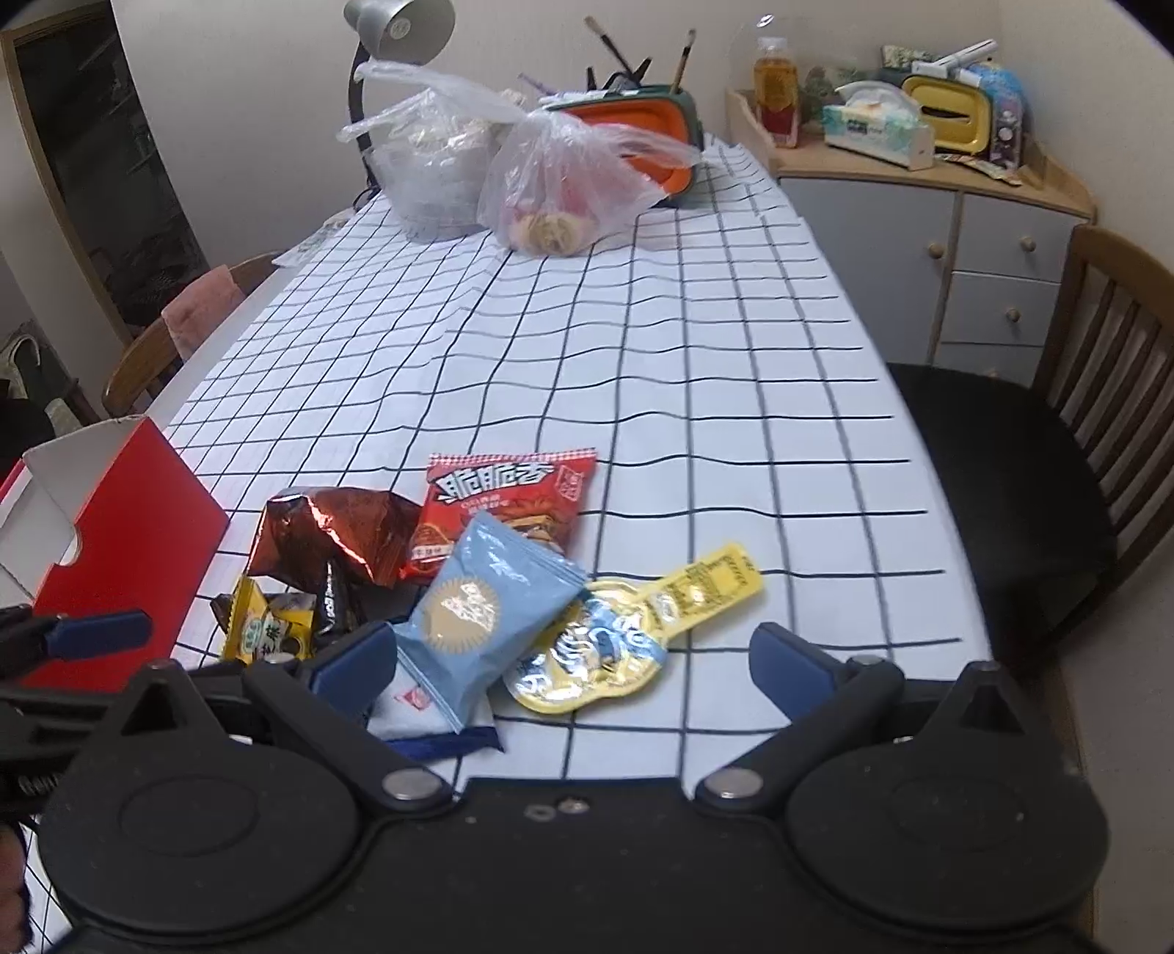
The estimated length of the light blue snack packet at column 499, row 591 is 0.080 m.
From the light blue snack packet at column 499, row 591 to the brown foil packet at column 307, row 525 it is 0.107 m.
In this image, the depth of the light blue snack packet at column 499, row 591 is roughly 0.225 m.
